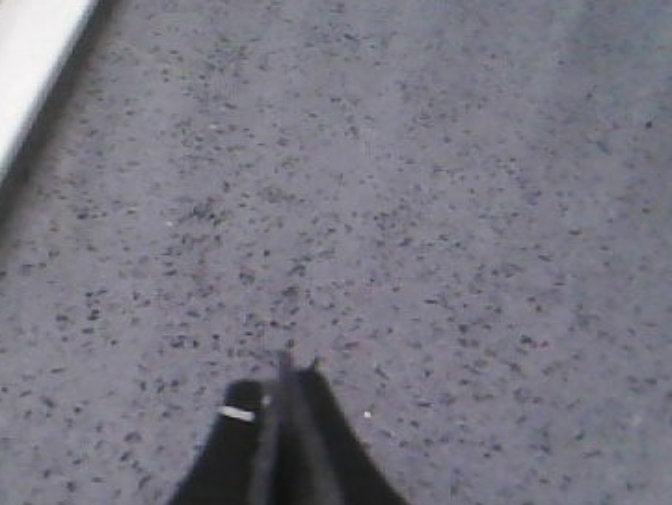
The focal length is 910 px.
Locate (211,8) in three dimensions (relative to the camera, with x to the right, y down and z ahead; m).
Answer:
(-0.047, -0.092, 0.340)

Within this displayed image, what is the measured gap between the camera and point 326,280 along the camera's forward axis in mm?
224

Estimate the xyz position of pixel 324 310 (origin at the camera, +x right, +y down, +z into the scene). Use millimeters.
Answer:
(-3, 13, 215)

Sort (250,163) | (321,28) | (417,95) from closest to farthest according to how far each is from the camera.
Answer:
(250,163)
(417,95)
(321,28)

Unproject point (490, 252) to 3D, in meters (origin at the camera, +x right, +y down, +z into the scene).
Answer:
(0.040, 0.000, 0.246)

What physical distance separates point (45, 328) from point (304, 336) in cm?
5.7

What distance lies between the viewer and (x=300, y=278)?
0.223 meters

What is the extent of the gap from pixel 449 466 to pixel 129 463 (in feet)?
0.205

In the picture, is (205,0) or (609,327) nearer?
(609,327)

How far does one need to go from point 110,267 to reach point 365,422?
7.0 centimetres

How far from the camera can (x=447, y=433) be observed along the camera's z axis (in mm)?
193

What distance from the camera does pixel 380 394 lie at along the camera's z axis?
198mm

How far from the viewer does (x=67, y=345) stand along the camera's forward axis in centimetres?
19.2

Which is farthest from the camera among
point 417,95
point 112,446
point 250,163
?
point 417,95

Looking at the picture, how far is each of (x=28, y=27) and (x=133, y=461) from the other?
0.184 metres

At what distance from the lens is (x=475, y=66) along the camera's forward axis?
339 millimetres

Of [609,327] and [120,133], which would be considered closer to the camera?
[609,327]

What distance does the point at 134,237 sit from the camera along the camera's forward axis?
0.732ft

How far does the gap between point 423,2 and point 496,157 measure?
120mm

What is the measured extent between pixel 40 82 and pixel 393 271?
112mm

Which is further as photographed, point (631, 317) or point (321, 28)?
point (321, 28)

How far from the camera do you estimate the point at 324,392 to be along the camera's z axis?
0.109 metres

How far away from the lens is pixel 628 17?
1.333 ft
